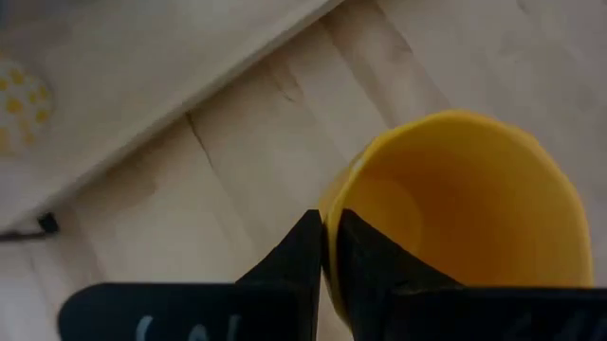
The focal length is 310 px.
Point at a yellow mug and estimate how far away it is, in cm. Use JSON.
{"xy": [453, 183], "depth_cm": 13.3}
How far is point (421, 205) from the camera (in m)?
0.153
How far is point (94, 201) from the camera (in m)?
0.247
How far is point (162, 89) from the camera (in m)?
0.211
